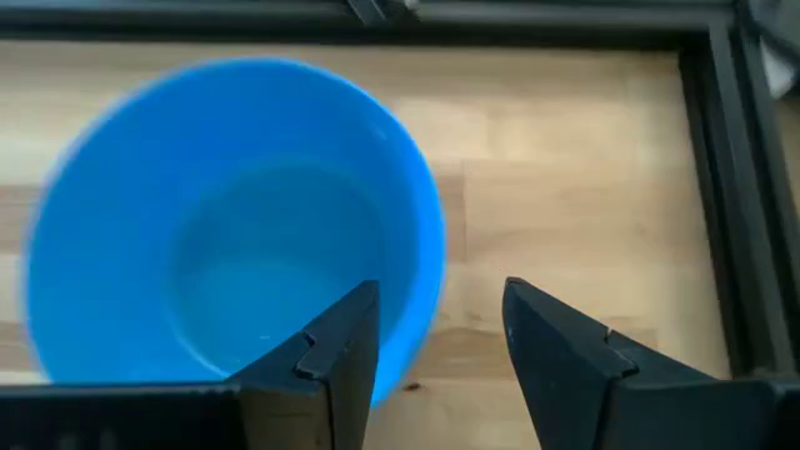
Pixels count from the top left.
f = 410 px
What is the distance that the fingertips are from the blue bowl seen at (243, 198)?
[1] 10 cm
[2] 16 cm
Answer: 1
